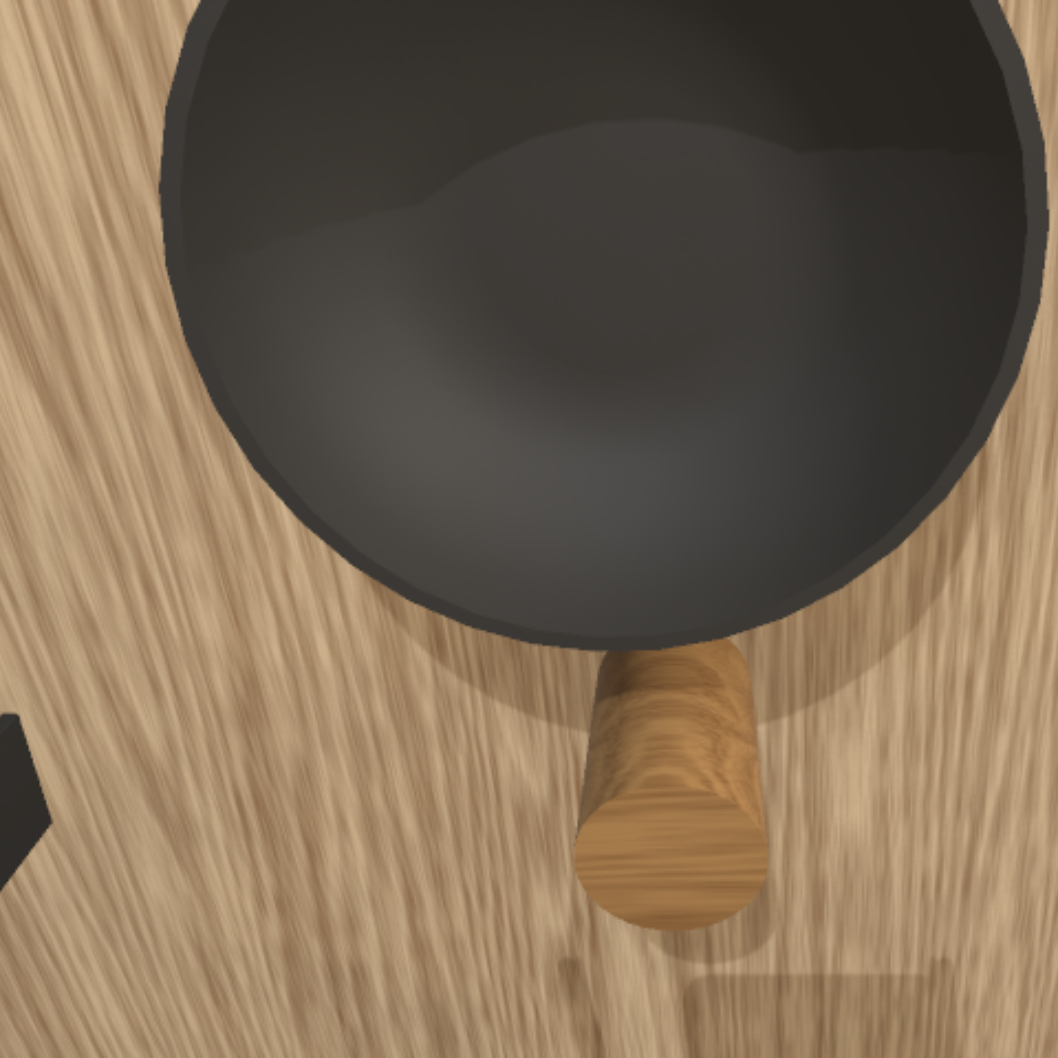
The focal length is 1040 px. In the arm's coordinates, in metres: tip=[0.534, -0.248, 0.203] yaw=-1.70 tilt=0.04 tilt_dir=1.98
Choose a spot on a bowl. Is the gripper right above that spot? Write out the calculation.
Bowl: at (607, 289)
Spot straight below the gripper: (662, 303)
Error right in the image ~ -0.010 m
Error up in the image ~ 0.003 m
Image right, in the arm's axes = (cos(yaw), sin(yaw)) = (cos(-1.70), sin(-1.70)) = (-0.129, -0.992)
Image up, in the arm's axes = (-sin(yaw), cos(yaw)) = (0.992, -0.129)
Move = error right * image right + error up * image up = -0.010 * (-0.129, -0.992) + 0.003 * (0.992, -0.129) = (0.004, 0.010) m
Target = tip + move = (0.534, -0.248) + (0.004, 0.010) = (0.538, -0.238) m
Distance to move = sqrt(0.004**2 + 0.010**2) = 0.011 m
Lined up (within 0.02 m)? 0.011 < 0.02, so yes
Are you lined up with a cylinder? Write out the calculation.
Cylinder: at (673, 787)
Spot straight below the gripper: (662, 303)
Error right in the image ~ 0.003 m
Error up in the image ~ -0.069 m
Image right, in the arm's axes = (cos(yaw), sin(yaw)) = (cos(-1.70), sin(-1.70)) = (-0.129, -0.992)
Image up, in the arm's axes = (-sin(yaw), cos(yaw)) = (0.992, -0.129)
Move = error right * image right + error up * image up = 0.003 * (-0.129, -0.992) + (-0.069) * (0.992, -0.129) = (-0.069, 0.006) m
Target = tip + move = (0.534, -0.248) + (-0.069, 0.006) = (0.465, -0.242) m
Distance to move = sqrt((-0.069)**2 + 0.006**2) = 0.069 m
Lined up (within 0.02 m)? 0.069 >= 0.02, so no
